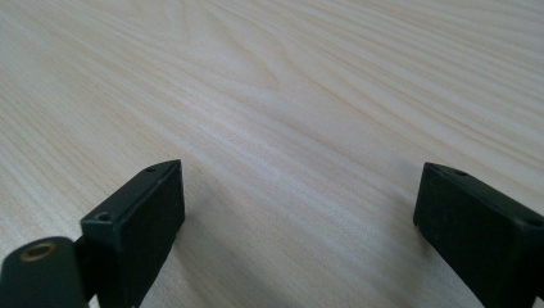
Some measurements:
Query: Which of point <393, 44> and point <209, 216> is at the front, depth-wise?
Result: Point <209, 216>
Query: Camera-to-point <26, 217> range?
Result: Around 0.102 m
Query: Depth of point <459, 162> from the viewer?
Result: Around 0.114 m
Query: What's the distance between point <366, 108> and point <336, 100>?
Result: Around 0.014 m
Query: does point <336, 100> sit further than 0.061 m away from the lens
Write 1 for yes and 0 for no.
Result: 1
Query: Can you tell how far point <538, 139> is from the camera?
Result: Around 0.119 m
